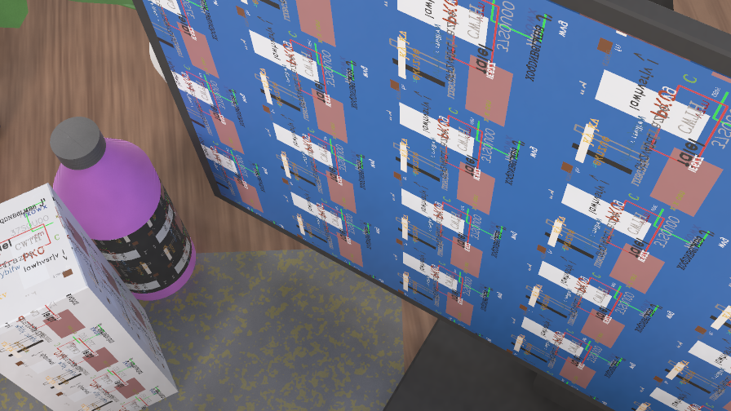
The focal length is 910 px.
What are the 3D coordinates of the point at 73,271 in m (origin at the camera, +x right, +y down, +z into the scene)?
(-0.155, 0.035, 0.482)

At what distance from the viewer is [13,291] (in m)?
0.48

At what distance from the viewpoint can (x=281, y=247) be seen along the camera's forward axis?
2.331 feet

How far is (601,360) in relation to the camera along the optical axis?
0.50 m

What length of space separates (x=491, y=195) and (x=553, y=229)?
3.2 centimetres

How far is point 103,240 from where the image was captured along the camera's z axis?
59.6cm

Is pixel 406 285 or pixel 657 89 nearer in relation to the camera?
pixel 657 89

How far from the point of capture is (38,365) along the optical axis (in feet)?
1.72

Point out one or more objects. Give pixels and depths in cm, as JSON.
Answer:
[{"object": "bottle", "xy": [122, 209], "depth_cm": 57.7}]

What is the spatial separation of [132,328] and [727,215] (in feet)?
1.25

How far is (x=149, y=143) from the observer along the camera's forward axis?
760 mm

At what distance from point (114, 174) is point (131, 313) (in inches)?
3.92

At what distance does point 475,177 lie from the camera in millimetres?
407

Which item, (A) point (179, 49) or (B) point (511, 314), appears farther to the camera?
(B) point (511, 314)

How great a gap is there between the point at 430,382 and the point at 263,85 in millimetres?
287

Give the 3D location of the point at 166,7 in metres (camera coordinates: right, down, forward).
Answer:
(-0.097, -0.096, 0.439)

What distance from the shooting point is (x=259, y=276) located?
2.297ft
